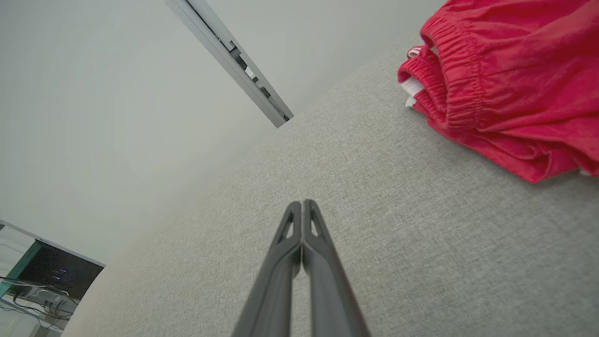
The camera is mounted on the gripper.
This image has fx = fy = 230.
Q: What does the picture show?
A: It shows a closed gripper over a grey textured surface with a crumpled red garment nearby.
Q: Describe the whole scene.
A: A dark grey two-fingered gripper points across a grey, fabric-like surface, with its fingertips close together. A bundle of red fabric with a gathered edge lies at the upper right. Behind the surface is a plain pale background with a metal rail, and some cables show at the lower left.
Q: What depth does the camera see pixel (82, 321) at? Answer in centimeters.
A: 39.5
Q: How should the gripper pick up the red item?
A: Open the fingers, then gently pinch a fold of the fabric and lift slowly so it doesn't slip.
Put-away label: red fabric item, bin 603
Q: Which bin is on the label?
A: Bin 603
